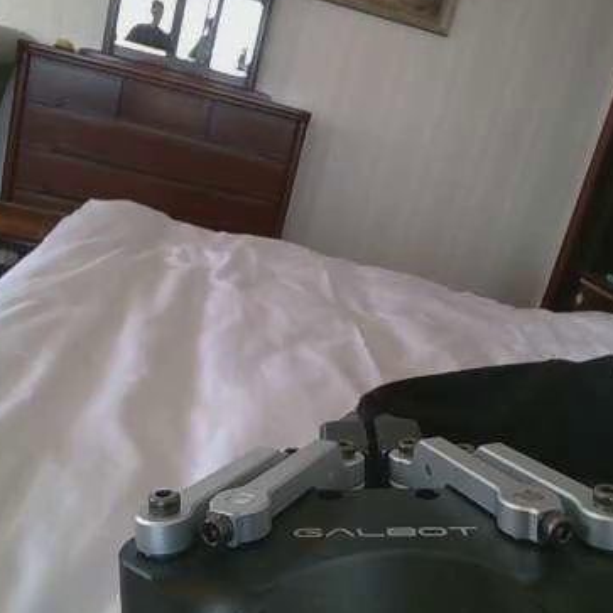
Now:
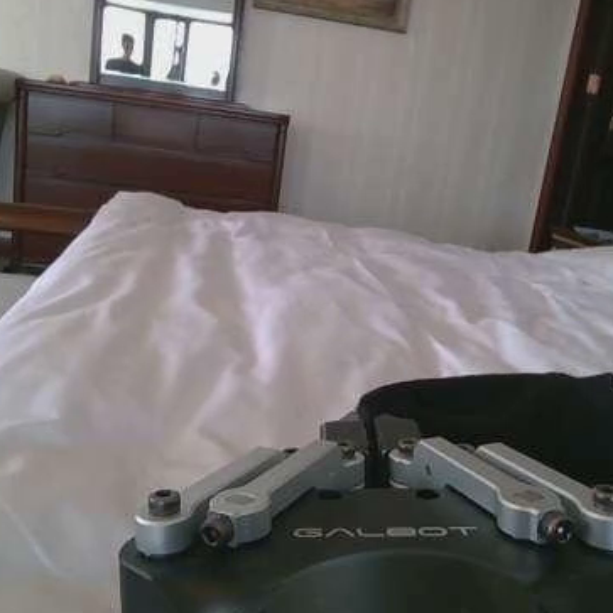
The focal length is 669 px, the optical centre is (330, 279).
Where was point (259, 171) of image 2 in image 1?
[271, 169]
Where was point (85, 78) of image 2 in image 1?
[97, 46]
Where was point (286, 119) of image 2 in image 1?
[306, 115]
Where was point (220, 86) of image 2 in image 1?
[242, 71]
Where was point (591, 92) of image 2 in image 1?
out of view
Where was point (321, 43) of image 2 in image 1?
[355, 37]
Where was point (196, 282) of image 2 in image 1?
[138, 366]
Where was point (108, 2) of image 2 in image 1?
out of view
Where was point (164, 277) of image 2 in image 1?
[95, 357]
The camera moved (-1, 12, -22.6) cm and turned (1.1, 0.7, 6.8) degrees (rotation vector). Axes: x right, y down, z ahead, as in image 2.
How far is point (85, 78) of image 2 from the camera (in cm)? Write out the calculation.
In image 1: (97, 46)
Lens distortion: small
Corrected for the turn = (97, 46) rotated by (-1.1, -0.7, -6.8) degrees = (64, 89)
Disparity in x = 64 − 85 = -21 px
Pixels from centre = 64 − 330 = -266 px
Depth = (focal length × move right − pixels from centre × move ahead) / disparity = (669 × (-1) − (-266) × (-22.6)) / (-21) = (-669 − 6011.6) / (-21) = -6680.6 / (-21) = 318.1 cm
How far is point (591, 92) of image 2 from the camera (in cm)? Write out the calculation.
In image 1: out of view, so can't triangulate
Depth ≈ 358.5 cm
